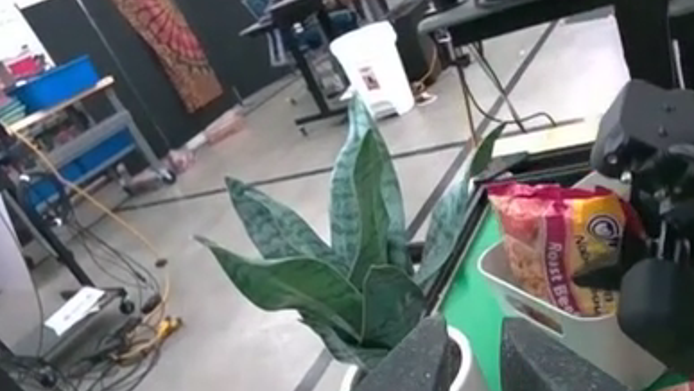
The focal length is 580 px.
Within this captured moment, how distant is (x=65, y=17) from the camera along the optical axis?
5049 mm

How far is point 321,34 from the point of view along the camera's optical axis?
4.71m

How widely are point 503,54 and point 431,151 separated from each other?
133.2cm

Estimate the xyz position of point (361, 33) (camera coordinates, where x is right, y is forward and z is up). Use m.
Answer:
(0.117, 4.069, 1.099)

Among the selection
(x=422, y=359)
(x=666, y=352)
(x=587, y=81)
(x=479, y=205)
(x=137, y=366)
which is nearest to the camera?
(x=422, y=359)

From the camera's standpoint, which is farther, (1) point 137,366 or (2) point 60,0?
(2) point 60,0

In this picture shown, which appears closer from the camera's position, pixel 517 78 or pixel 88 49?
pixel 517 78

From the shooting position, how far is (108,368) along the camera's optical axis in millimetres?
2743

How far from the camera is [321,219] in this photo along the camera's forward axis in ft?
10.28

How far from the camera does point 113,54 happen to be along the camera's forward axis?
526.4 centimetres

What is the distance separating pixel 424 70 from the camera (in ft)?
14.60

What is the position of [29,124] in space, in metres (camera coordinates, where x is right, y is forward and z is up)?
(-2.104, 4.228, 0.463)

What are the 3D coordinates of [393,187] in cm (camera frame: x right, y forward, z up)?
(3.1, 37.0, 0.5)

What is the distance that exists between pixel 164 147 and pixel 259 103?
1.15 metres

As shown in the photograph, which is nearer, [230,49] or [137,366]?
[137,366]

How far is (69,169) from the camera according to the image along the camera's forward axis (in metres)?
4.67

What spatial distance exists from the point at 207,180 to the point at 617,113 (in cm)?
475.4

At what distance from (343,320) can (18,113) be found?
4.74 metres

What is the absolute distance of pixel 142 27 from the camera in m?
5.25

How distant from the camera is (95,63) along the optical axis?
203.53 inches

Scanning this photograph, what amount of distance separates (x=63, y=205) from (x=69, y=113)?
5.456 ft

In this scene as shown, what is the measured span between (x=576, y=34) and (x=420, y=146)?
148.9 cm

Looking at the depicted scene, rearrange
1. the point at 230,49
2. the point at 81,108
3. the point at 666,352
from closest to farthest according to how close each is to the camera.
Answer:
the point at 666,352, the point at 81,108, the point at 230,49
